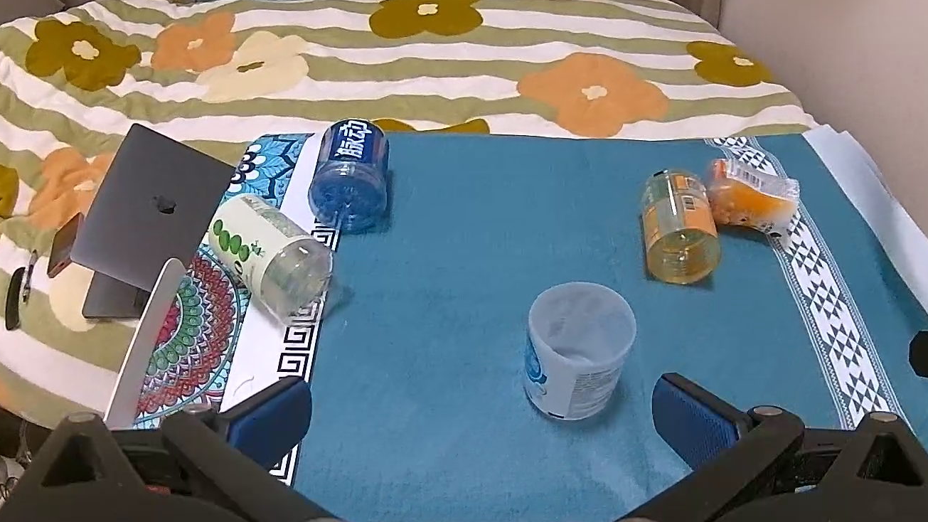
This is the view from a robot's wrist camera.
Slicing the image top to bottom at a point between the blue bottle seen at (348,187) and the laptop, would the blue bottle seen at (348,187) be in the left or right half?
Right.
Which way, right or left, should the robot turn its wrist to bring the laptop to the middle of the picture?
Left.
Is the claim 'the laptop is nearer the camera than the blue bottle seen at (348,187)' true?
No.
